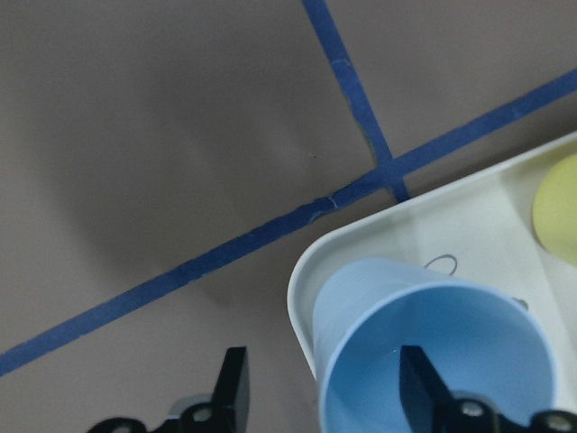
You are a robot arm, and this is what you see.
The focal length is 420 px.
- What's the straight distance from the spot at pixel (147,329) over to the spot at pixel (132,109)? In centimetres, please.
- Around 10.3 centimetres.
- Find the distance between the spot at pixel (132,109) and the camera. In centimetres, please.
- Around 18.7 centimetres.
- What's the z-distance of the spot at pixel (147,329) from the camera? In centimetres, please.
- Around 19.9 centimetres.
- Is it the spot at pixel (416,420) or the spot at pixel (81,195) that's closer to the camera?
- The spot at pixel (416,420).
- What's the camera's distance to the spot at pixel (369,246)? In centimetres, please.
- Around 20.3 centimetres.
